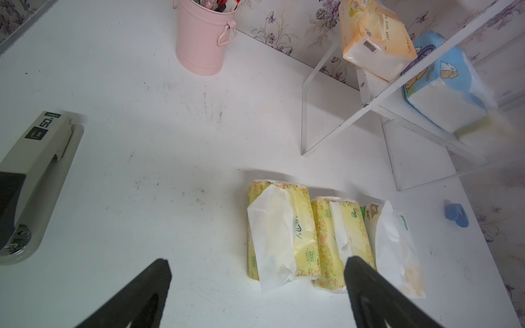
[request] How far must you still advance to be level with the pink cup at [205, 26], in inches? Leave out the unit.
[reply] 11.1
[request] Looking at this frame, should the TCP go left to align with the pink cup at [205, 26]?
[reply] yes
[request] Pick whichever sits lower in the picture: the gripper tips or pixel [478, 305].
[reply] pixel [478, 305]
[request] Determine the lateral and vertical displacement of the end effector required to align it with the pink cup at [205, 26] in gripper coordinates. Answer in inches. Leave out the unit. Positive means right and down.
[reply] [-3.3, -5.3]
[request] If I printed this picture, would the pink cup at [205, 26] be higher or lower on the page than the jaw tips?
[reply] higher
